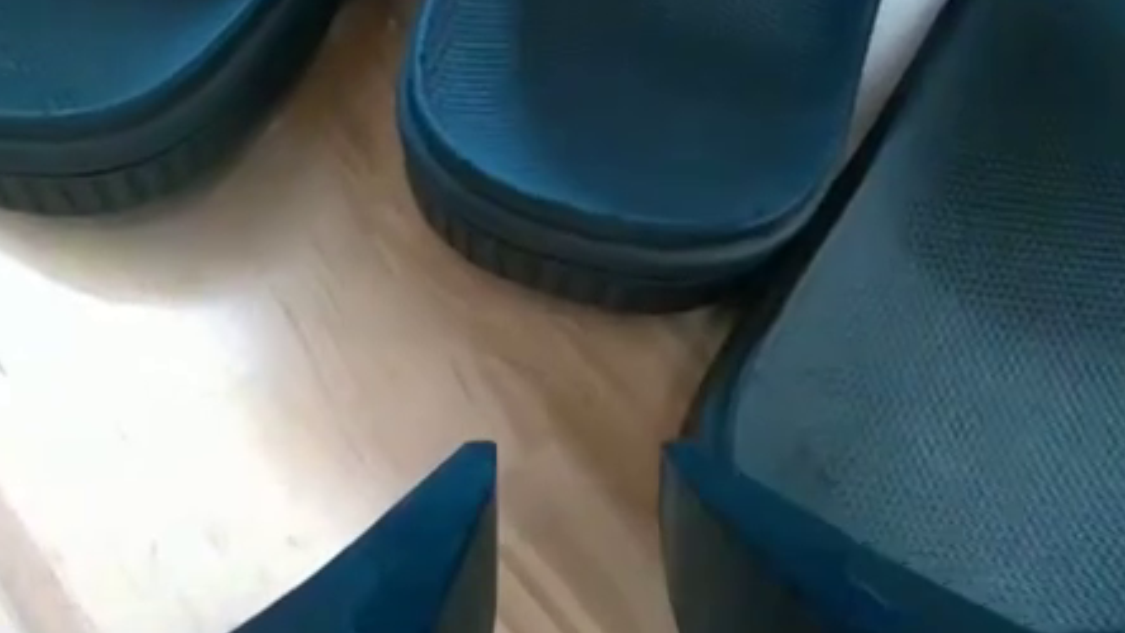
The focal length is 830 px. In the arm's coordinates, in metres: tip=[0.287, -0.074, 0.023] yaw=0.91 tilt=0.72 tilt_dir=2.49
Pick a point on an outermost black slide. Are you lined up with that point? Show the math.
Outermost black slide: at (54, 29)
Spot straight below the gripper: (577, 514)
Error right in the picture: about -0.088 m
Error up in the picture: about 0.074 m
Picture right, in the arm's axes = (cos(yaw), sin(yaw)) = (cos(0.91), sin(0.91)) = (0.614, 0.790)
Picture up, in the arm's axes = (-sin(yaw), cos(yaw)) = (-0.790, 0.614)
Move = error right * picture right + error up * picture up = -0.088 * (0.614, 0.790) + 0.074 * (-0.790, 0.614) = (-0.112, -0.024) m
Goal = tip + move = (0.287, -0.074) + (-0.112, -0.024) = (0.175, -0.098) m
Distance to move = sqrt((-0.112)^2 + (-0.024)^2) = 0.115 m
Lined up (within 0.02 m)? 0.115 >= 0.02, so no
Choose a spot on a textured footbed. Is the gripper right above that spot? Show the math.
Textured footbed: at (629, 82)
Spot straight below the gripper: (577, 514)
Error right in the picture: about 0.008 m
Error up in the picture: about 0.067 m
Picture right, in the arm's axes = (cos(yaw), sin(yaw)) = (cos(0.91), sin(0.91)) = (0.614, 0.790)
Picture up, in the arm's axes = (-sin(yaw), cos(yaw)) = (-0.790, 0.614)
Move = error right * picture right + error up * picture up = 0.008 * (0.614, 0.790) + 0.067 * (-0.790, 0.614) = (-0.048, 0.047) m
Goal = tip + move = (0.287, -0.074) + (-0.048, 0.047) = (0.239, -0.027) m
Distance to move = sqrt((-0.048)^2 + 0.047^2) = 0.067 m
Lined up (within 0.02 m)? 0.067 >= 0.02, so no
